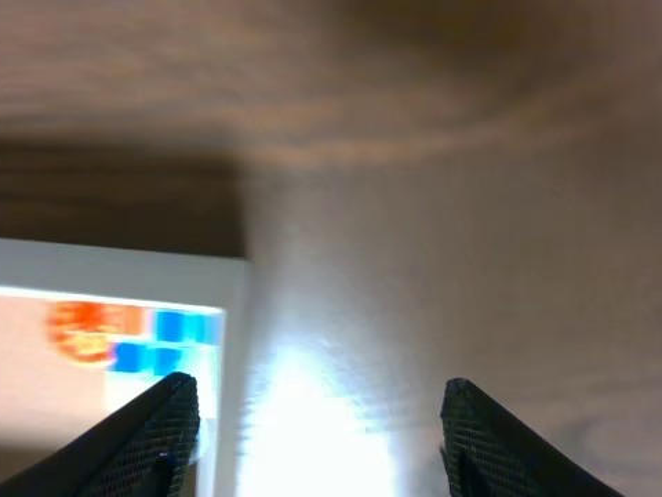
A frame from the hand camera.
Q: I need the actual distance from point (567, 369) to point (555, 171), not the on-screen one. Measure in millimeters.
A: 126 mm.
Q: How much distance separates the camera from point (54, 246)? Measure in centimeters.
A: 26 cm.
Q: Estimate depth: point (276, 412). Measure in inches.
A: 11 in.
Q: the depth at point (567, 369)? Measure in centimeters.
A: 29 cm.
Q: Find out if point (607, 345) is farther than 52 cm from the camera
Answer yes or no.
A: No.
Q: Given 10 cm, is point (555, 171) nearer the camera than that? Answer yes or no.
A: No.
